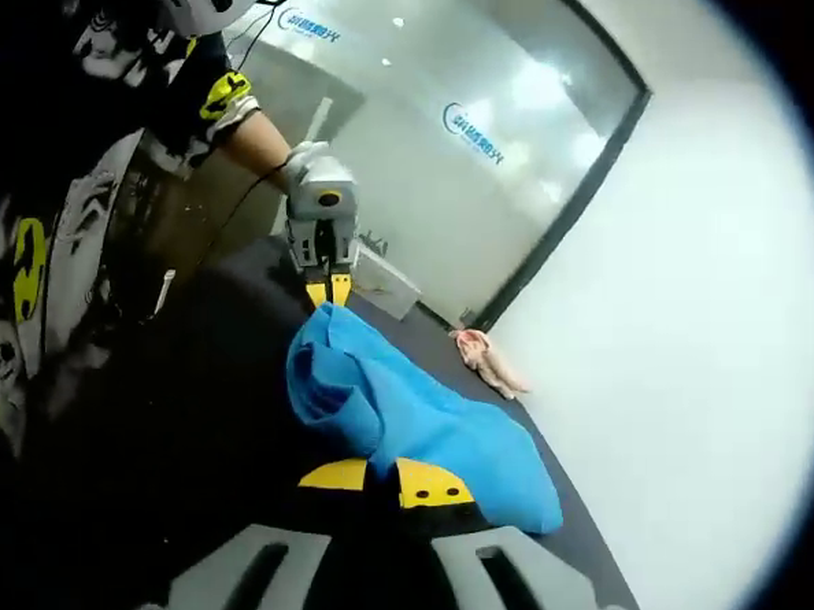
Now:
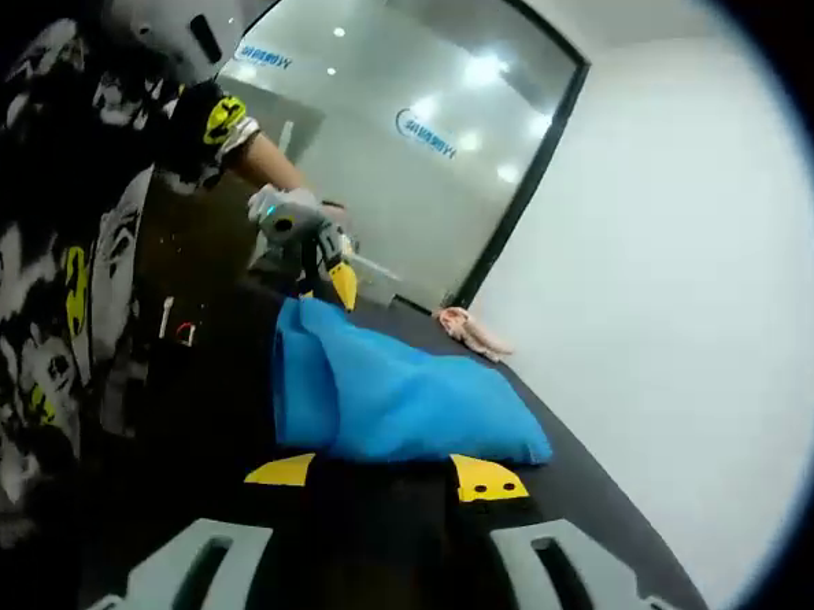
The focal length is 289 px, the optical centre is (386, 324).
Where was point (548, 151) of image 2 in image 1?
[599, 176]
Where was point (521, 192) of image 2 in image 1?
[564, 215]
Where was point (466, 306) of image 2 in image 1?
[487, 328]
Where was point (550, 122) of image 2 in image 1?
[604, 146]
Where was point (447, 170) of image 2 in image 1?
[490, 177]
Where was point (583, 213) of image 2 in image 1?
[629, 249]
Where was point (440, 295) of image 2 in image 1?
[459, 310]
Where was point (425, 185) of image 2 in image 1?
[464, 190]
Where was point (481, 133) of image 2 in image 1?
[532, 143]
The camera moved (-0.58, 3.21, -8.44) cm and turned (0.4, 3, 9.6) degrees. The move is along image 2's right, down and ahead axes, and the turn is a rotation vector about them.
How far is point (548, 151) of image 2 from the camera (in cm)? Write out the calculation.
Same point in image 1: (599, 176)
Lens distortion: too large to triangulate
Estimated depth ≈ 89.0 cm
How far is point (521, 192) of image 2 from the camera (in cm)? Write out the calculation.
Same point in image 1: (564, 215)
Lens distortion: too large to triangulate
Estimated depth ≈ 96.0 cm
